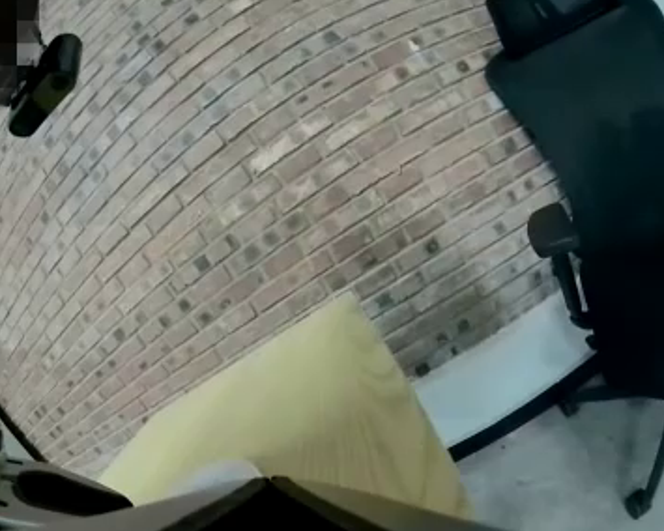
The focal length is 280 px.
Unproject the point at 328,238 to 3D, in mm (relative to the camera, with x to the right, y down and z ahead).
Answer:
(-9, -70, 740)

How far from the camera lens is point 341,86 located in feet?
2.311

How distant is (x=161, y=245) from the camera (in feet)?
2.301

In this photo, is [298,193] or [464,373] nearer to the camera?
[298,193]

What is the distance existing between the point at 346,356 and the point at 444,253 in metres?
0.564

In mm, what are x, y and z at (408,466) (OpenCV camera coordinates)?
(45, 101, 125)

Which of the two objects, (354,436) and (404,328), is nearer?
(354,436)

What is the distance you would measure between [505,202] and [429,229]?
0.794 feet

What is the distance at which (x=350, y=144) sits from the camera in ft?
2.367

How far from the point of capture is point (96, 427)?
0.729 meters

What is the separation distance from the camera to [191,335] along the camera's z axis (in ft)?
2.409

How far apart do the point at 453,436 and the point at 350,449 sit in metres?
0.788

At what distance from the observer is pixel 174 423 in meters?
0.404

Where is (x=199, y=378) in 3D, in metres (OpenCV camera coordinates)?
(-0.403, 0.339, 0.748)

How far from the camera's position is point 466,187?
754mm

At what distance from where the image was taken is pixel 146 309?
2.341 ft

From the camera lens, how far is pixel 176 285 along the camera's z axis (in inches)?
28.20

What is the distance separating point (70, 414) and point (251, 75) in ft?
4.469

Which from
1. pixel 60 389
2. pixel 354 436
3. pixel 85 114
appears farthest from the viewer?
pixel 60 389

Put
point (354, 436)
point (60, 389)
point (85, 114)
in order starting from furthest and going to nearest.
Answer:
1. point (60, 389)
2. point (85, 114)
3. point (354, 436)

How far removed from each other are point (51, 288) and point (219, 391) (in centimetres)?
79.9

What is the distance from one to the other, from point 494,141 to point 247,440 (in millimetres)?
898
